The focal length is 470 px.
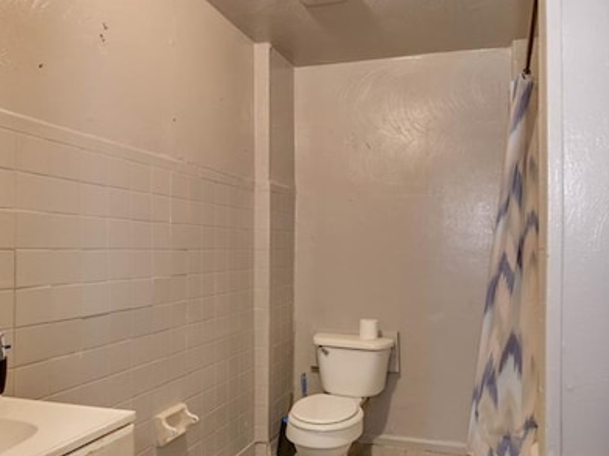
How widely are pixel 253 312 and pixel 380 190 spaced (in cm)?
99

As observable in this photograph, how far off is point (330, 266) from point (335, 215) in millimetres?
308

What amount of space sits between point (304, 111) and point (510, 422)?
2.05m

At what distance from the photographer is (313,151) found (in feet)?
9.49

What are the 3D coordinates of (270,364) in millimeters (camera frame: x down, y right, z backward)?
(733, -169, -2570)

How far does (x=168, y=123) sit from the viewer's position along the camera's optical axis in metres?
1.98

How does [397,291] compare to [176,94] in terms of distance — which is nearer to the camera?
[176,94]

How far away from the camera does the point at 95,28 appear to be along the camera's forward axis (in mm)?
1668

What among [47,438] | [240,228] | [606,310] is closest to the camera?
[606,310]

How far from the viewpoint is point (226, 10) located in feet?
7.61

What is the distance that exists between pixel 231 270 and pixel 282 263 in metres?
0.44

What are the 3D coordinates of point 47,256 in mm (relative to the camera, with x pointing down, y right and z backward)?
(83, -735, -1502)

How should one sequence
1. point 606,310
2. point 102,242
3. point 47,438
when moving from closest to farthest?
point 606,310 < point 47,438 < point 102,242

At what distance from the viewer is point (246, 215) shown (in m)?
2.53

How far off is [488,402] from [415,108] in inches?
64.4

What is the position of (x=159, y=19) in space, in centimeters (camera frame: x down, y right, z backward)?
(-81, -55, -195)

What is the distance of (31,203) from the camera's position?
146 cm

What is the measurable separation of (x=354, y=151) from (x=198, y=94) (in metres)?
0.99

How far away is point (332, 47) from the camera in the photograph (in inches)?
104

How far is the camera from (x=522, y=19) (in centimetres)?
214

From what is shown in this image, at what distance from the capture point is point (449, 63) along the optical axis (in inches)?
102

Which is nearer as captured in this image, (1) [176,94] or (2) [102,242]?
(2) [102,242]

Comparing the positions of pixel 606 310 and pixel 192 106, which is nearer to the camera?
pixel 606 310
